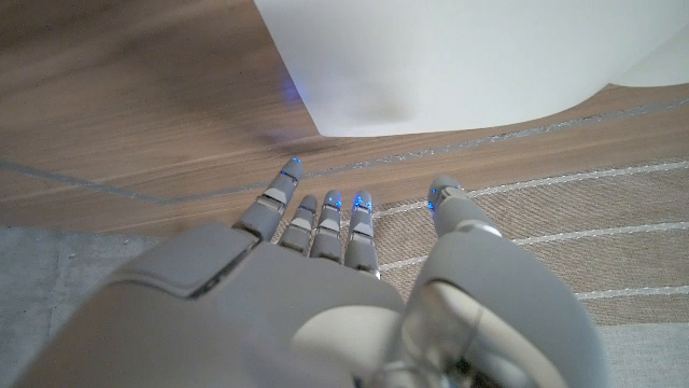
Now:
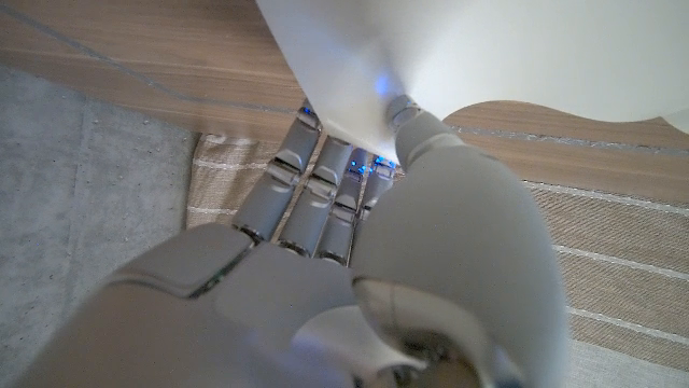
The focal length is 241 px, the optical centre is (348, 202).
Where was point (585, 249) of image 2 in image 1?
[581, 229]
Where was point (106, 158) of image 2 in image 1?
[84, 292]
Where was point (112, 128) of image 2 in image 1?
[90, 258]
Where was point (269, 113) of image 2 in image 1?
[253, 191]
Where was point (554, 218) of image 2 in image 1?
[542, 210]
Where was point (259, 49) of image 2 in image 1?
[240, 127]
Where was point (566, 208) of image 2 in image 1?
[548, 198]
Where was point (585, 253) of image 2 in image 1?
[583, 234]
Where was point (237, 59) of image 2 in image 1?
[219, 144]
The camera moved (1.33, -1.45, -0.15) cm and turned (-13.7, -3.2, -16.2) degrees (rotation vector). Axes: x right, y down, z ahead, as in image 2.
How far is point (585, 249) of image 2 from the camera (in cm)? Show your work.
Match in image 1: (581, 229)
Lens distortion: small
Corrected for the turn = (581, 229) rotated by (13.7, 3.2, 16.2) degrees = (591, 240)
Shift in y = 240 - 249 = -9 px, too small to triangulate
Estimated depth ≈ 47.3 cm
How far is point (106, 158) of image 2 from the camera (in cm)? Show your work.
Match in image 1: (84, 292)
Lens distortion: small, but non-square pixels can throw off triangulation
Estimated depth ≈ 44.9 cm
